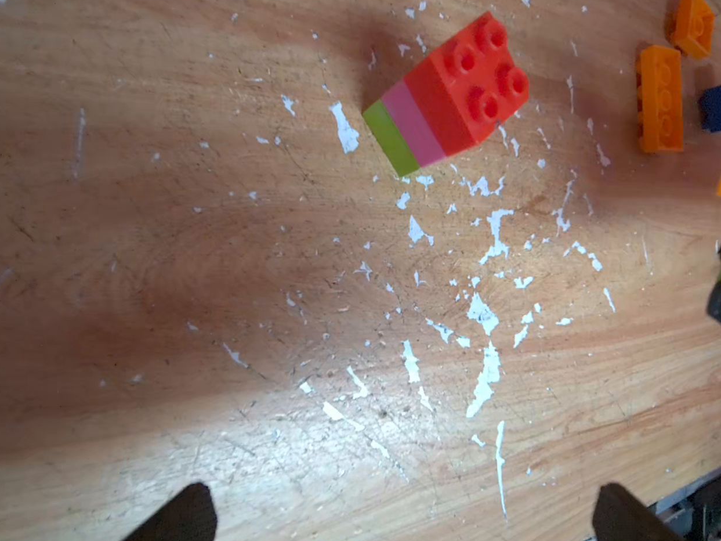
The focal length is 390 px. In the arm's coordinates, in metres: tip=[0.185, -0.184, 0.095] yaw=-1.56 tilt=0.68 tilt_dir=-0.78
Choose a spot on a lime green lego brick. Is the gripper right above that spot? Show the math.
Lime green lego brick: pixel (378, 120)
Going straight down, the gripper lands at: (306, 406)
Gap right in the image ~ 0.028 m
Gap up in the image ~ 0.115 m
Image right, in the arm's axes = (cos(yaw), sin(yaw)) = (cos(-1.56), sin(-1.56)) = (0.011, -1.000)
Image up, in the arm's axes = (-sin(yaw), cos(yaw)) = (1.000, 0.011)
Move = gap right * image right + gap up * image up = 0.028 * (0.011, -1.000) + 0.115 * (1.000, 0.011) = (0.115, -0.027) m
New position = tip + move = (0.185, -0.184) + (0.115, -0.027) = (0.300, -0.211) m
Distance to move = sqrt(0.115**2 + (-0.027)**2) = 0.118 m
Lined up (within 0.02 m)? 0.118 >= 0.02, so no
